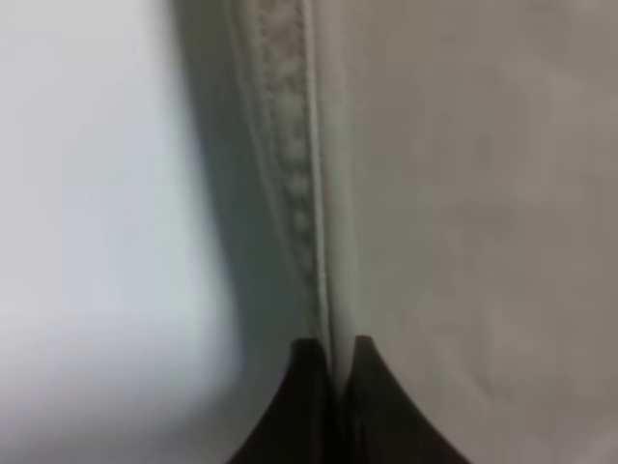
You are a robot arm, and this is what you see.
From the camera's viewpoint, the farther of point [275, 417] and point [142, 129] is point [142, 129].
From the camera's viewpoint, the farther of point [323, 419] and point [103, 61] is point [103, 61].
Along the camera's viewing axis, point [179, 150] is 5.3 inches out.
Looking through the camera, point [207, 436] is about 5.9 inches away.
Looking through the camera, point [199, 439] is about 5.8 inches away.
